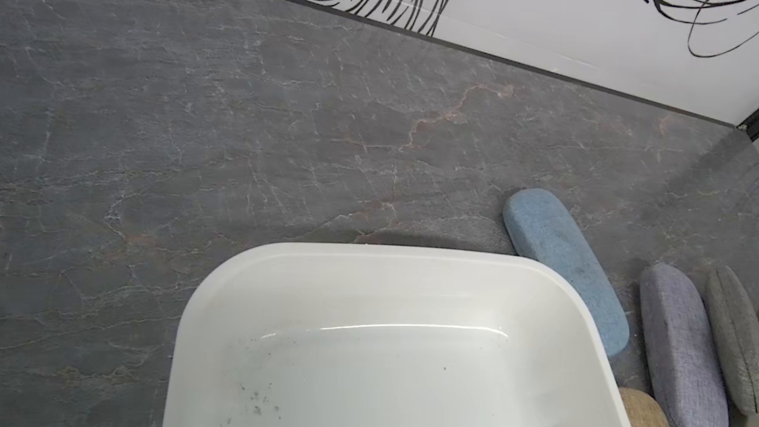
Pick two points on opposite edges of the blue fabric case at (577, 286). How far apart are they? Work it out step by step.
True size: about 15.7 cm
Endpoints: (517, 192), (619, 352)
Apparent size = sqrt((619 - 517)^2 + (352 - 192)^2) = 190 px
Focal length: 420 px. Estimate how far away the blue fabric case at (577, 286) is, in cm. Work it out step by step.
Distance = focal length * true size / apparent size = 420 * 15.7 / 190 = 34.7 cm
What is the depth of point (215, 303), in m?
0.21
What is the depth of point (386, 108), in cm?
41.7
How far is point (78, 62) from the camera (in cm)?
31.7
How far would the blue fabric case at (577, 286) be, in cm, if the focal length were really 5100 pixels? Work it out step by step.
Distance = focal length * true size / apparent size = 5100 * 15.7 / 190 = 421.4 cm
